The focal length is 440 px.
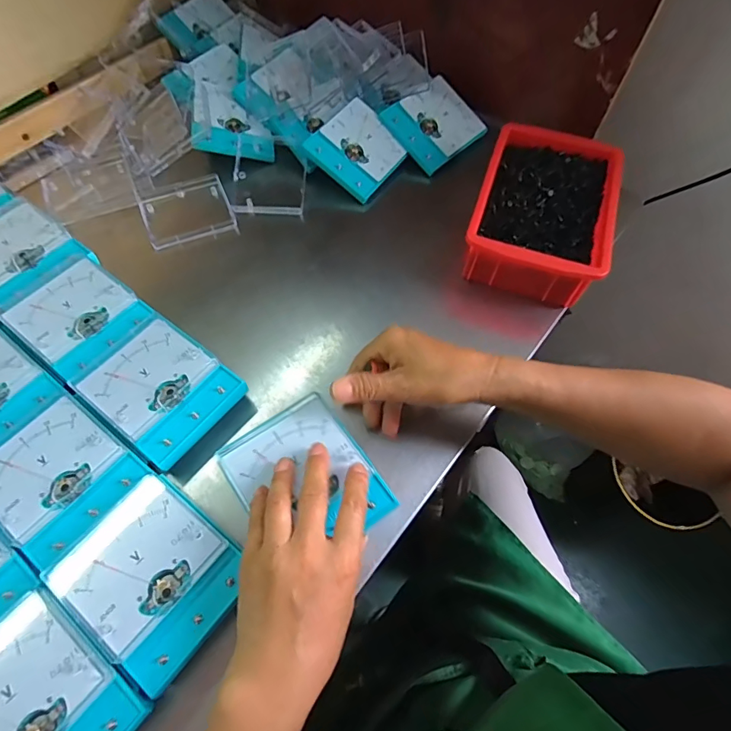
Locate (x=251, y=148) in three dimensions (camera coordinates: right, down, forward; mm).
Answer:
(-140, -260, 545)

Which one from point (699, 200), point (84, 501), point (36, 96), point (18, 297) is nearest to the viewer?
point (84, 501)

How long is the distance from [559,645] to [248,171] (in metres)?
0.661

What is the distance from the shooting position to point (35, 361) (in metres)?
0.377

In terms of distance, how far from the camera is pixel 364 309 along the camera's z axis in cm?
46.6

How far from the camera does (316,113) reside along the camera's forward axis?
56.3 centimetres

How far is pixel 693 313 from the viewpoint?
2.727 feet

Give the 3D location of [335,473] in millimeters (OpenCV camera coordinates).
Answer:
(-25, 87, 339)

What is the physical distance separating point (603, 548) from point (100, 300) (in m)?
1.187

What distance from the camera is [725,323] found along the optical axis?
0.801m

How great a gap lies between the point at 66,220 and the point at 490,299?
1.607ft

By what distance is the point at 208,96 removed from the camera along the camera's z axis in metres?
0.553

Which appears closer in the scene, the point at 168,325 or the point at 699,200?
the point at 168,325

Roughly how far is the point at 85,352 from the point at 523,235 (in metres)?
0.446

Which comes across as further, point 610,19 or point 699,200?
point 699,200

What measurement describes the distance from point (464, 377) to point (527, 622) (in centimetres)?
34.5

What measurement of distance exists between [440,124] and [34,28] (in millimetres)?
502

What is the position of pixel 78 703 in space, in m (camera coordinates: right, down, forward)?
(-0.181, 0.214, 0.257)

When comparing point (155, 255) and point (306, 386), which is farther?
point (155, 255)

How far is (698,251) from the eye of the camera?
0.766 m

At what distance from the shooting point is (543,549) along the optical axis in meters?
0.610

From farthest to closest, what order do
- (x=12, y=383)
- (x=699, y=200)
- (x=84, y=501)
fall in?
(x=699, y=200), (x=12, y=383), (x=84, y=501)

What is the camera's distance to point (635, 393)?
31.4 centimetres
